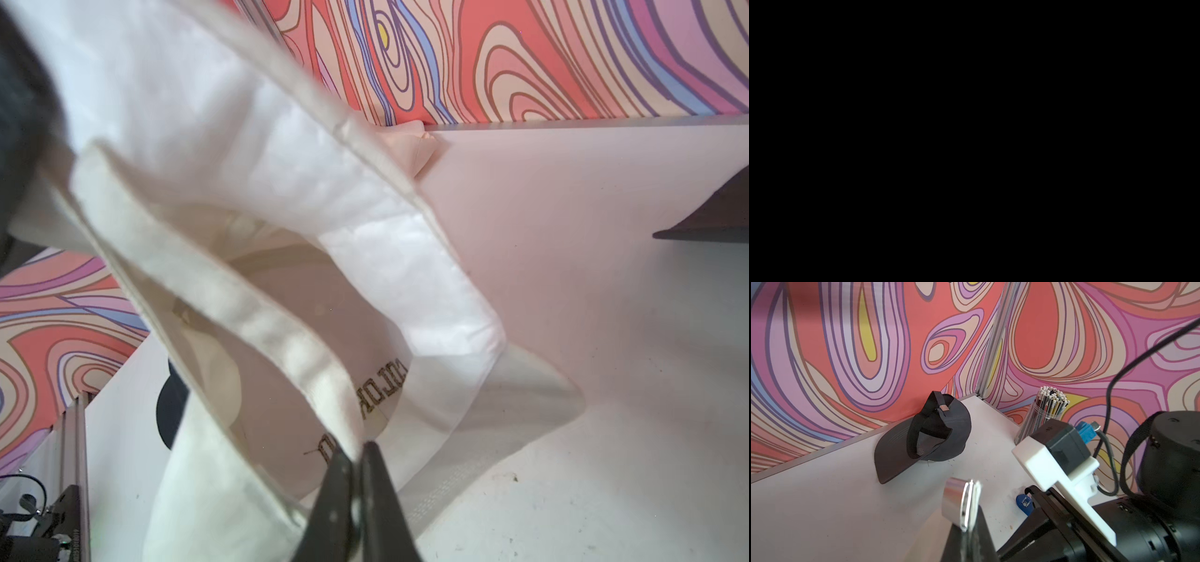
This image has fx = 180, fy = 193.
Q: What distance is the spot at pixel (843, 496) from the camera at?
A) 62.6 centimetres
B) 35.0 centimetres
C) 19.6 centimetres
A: B
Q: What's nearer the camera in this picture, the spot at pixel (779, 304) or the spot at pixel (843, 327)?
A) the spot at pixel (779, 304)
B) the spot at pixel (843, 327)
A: A
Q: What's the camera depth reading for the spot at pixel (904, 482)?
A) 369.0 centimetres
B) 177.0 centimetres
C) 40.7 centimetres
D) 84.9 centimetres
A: C
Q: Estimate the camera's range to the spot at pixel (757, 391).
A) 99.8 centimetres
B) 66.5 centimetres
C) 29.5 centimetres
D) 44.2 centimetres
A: C
